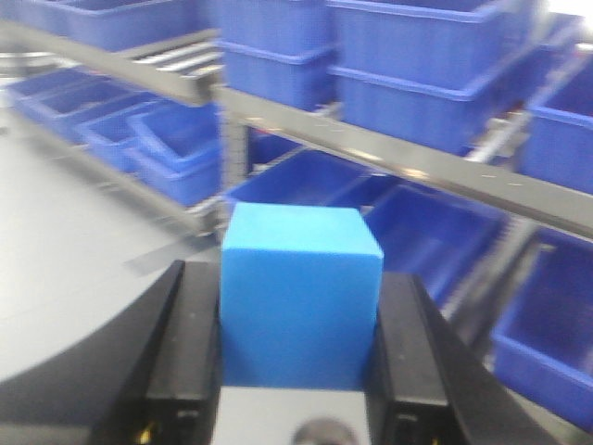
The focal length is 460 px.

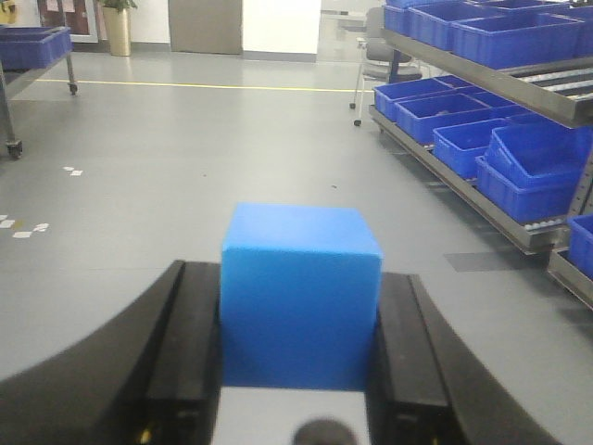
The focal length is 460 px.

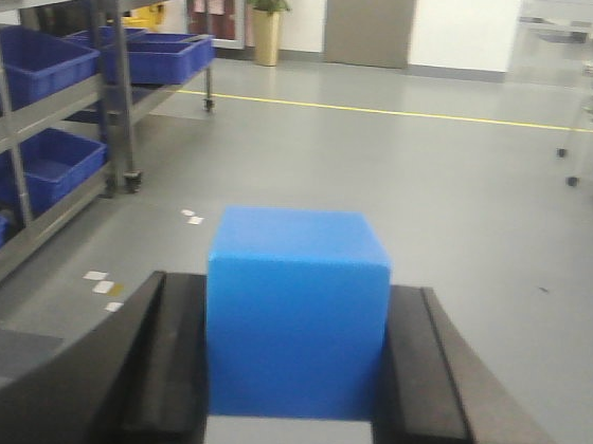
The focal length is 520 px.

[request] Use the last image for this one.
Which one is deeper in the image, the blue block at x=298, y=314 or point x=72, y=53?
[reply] I'd go with point x=72, y=53.
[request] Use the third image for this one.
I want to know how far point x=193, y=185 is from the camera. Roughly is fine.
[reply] Around 2.6 m.
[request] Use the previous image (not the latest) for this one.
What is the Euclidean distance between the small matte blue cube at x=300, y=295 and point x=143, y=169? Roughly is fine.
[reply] approx 2.6 m
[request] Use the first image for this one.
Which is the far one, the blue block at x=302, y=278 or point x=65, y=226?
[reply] It's point x=65, y=226.
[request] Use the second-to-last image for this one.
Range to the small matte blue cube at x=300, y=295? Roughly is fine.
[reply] It's 0.1 m away.
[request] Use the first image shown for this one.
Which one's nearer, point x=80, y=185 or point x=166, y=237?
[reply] Point x=166, y=237.
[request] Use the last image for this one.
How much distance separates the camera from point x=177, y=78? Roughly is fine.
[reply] Roughly 2.9 m from the viewpoint.
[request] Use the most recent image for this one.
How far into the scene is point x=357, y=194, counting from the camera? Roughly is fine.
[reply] I'd estimate 2.6 m.
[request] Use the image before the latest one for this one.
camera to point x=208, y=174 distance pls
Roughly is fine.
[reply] Maybe 2.6 m.
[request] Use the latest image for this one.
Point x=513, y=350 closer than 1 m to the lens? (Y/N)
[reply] N
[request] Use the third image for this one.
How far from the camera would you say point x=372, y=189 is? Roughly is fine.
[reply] Close to 2.6 m.
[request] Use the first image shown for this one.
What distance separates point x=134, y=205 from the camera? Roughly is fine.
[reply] It's about 2.2 m away.
